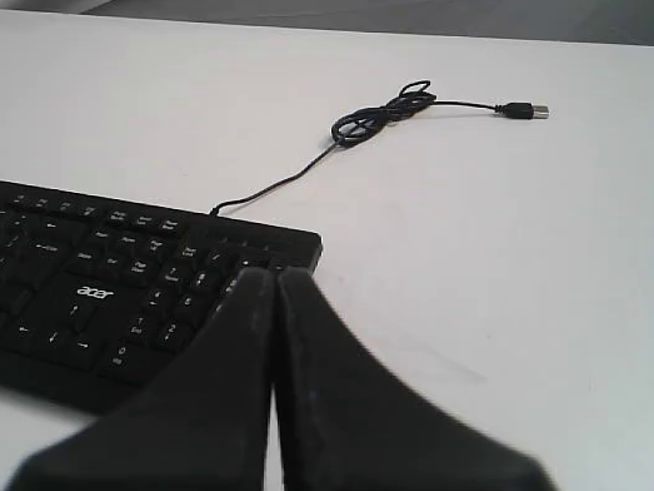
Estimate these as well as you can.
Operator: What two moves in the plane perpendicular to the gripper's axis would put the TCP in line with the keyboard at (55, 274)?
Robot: Left by 12.4 cm / down by 11.1 cm
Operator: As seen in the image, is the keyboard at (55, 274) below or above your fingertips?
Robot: Above
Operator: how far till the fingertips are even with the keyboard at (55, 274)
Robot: 22.4 cm
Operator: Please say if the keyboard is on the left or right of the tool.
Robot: Left
